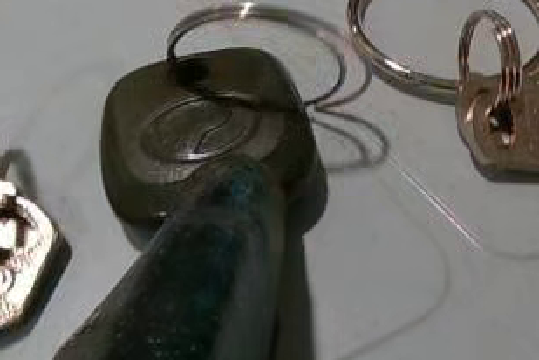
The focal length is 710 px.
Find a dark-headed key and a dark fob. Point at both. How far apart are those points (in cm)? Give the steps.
Dark-headed key: pixel (222, 137), depth: about 11.0 cm
Dark fob: pixel (184, 114), depth: about 11.3 cm
Gap in the image plane: about 0.8 cm
Depth gap = 11.3 - 11.0 = 0.3 cm
Distance = sqrt(gap in the image plane^2 + depth gap^2) = sqrt(0.8^2 + 0.3^2) = 0.9 cm
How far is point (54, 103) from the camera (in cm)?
12.3
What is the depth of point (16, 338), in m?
0.099
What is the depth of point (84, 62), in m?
0.130
